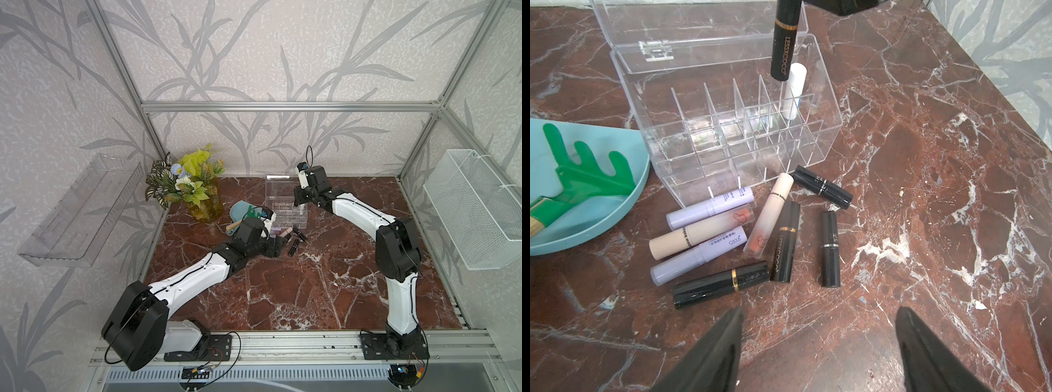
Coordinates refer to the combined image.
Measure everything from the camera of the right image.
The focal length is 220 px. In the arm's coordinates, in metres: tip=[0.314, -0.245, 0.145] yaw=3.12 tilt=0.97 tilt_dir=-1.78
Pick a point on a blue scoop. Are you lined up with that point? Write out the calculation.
Blue scoop: at (601, 221)
Going straight down, the gripper lands at: (780, 316)
Offset right in the image ≈ -0.155 m
Offset up in the image ≈ 0.066 m
Image right, in the arm's axes = (cos(yaw), sin(yaw)) = (cos(3.12), sin(3.12)) = (-1.000, 0.022)
Image up, in the arm's axes = (-sin(yaw), cos(yaw)) = (-0.022, -1.000)
Move = offset right · image right + offset up · image up = -0.155 · (-1.000, 0.022) + 0.066 · (-0.022, -1.000) = (0.154, -0.069) m
Target = tip + move = (0.314, -0.245) + (0.154, -0.069) = (0.468, -0.314) m
Distance to move = √(0.154² + (-0.069)²) = 0.169 m
Lined up (within 0.02 m)? 0.169 ≥ 0.02, so no
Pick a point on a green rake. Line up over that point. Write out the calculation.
Green rake: at (583, 177)
Going straight down, the gripper lands at: (780, 316)
Offset right in the image ≈ -0.190 m
Offset up in the image ≈ 0.107 m
Image right, in the arm's axes = (cos(yaw), sin(yaw)) = (cos(3.12), sin(3.12)) = (-1.000, 0.022)
Image up, in the arm's axes = (-sin(yaw), cos(yaw)) = (-0.022, -1.000)
Move = offset right · image right + offset up · image up = -0.190 · (-1.000, 0.022) + 0.107 · (-0.022, -1.000) = (0.188, -0.111) m
Target = tip + move = (0.314, -0.245) + (0.188, -0.111) = (0.502, -0.356) m
Distance to move = √(0.188² + (-0.111)²) = 0.218 m
Lined up already (within 0.02 m)? 0.218 ≥ 0.02, so no
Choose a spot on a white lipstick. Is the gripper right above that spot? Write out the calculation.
White lipstick: at (794, 92)
Going straight down, the gripper lands at: (780, 316)
Offset right in the image ≈ -0.007 m (as if seen from straight overhead; perspective puts the point's pixel right of the landing spot)
Offset up in the image ≈ 0.227 m
Image right, in the arm's axes = (cos(yaw), sin(yaw)) = (cos(3.12), sin(3.12)) = (-1.000, 0.022)
Image up, in the arm's axes = (-sin(yaw), cos(yaw)) = (-0.022, -1.000)
Move = offset right · image right + offset up · image up = -0.007 · (-1.000, 0.022) + 0.227 · (-0.022, -1.000) = (0.002, -0.227) m
Target = tip + move = (0.314, -0.245) + (0.002, -0.227) = (0.316, -0.472) m
Distance to move = √(0.002² + (-0.227)²) = 0.227 m
Lined up (within 0.02 m)? 0.227 ≥ 0.02, so no
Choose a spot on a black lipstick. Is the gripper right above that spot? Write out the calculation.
Black lipstick: at (784, 36)
Going straight down, the gripper lands at: (780, 316)
Offset right in the image ≈ -0.027 m
Offset up in the image ≈ 0.206 m
Image right, in the arm's axes = (cos(yaw), sin(yaw)) = (cos(3.12), sin(3.12)) = (-1.000, 0.022)
Image up, in the arm's axes = (-sin(yaw), cos(yaw)) = (-0.022, -1.000)
Move = offset right · image right + offset up · image up = -0.027 · (-1.000, 0.022) + 0.206 · (-0.022, -1.000) = (0.022, -0.207) m
Target = tip + move = (0.314, -0.245) + (0.022, -0.207) = (0.336, -0.452) m
Distance to move = √(0.022² + (-0.207)²) = 0.208 m
Lined up (within 0.02 m)? 0.208 ≥ 0.02, so no
